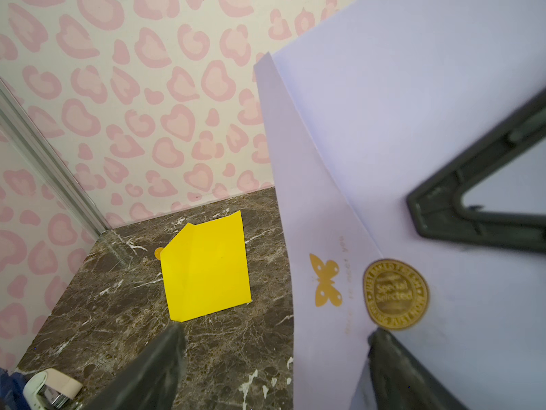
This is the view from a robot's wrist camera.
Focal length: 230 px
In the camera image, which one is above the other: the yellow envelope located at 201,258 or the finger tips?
the yellow envelope located at 201,258
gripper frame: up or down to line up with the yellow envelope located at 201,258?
down
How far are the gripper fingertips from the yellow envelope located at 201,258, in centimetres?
37.5 cm
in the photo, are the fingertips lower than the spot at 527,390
no
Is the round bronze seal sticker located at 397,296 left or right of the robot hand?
right
